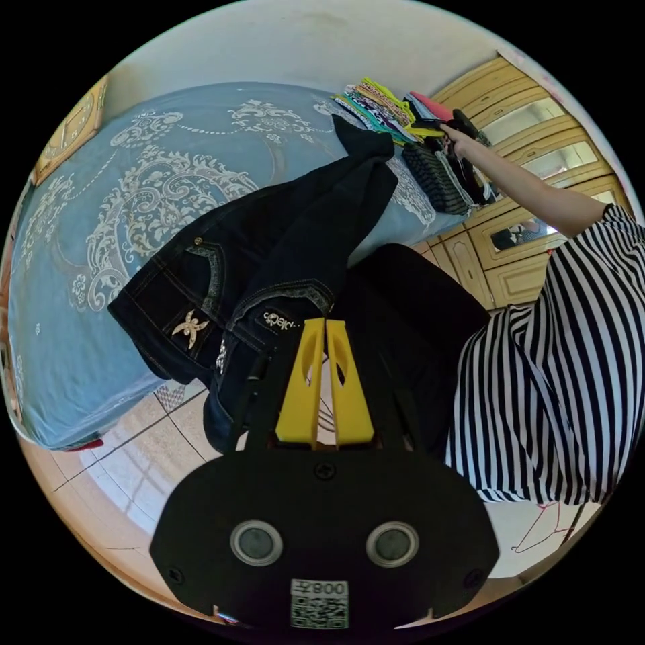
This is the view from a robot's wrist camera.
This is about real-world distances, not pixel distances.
Euclidean the point at (402, 460)–the point at (468, 276):
178 cm.
Euclidean the point at (218, 240)–the point at (436, 373):
37 cm.
Euclidean the point at (231, 301)–the point at (422, 279):
36 cm.
the point at (436, 373) camera range:
25 cm.
